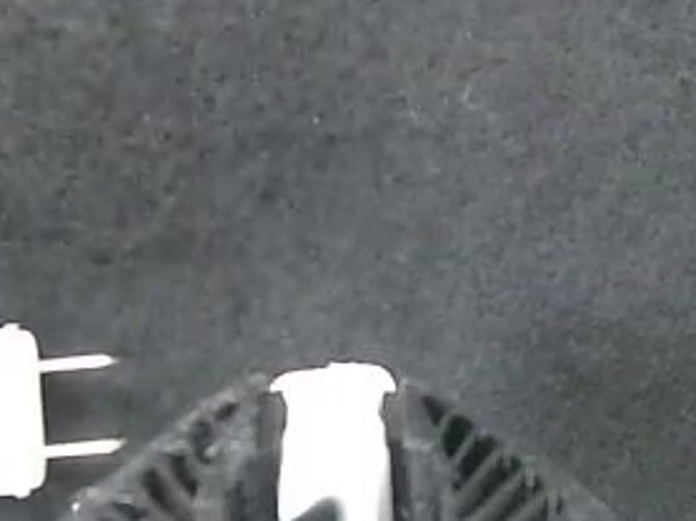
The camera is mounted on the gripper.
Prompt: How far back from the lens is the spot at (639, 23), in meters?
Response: 0.188 meters.

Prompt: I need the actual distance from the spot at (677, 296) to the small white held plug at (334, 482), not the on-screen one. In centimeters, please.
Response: 8.3 centimeters.

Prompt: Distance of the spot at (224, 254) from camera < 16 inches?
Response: Yes.

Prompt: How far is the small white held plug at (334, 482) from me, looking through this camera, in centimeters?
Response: 12.1 centimeters.

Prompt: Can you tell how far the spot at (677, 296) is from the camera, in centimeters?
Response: 18.0 centimeters.

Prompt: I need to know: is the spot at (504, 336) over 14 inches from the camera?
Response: No.

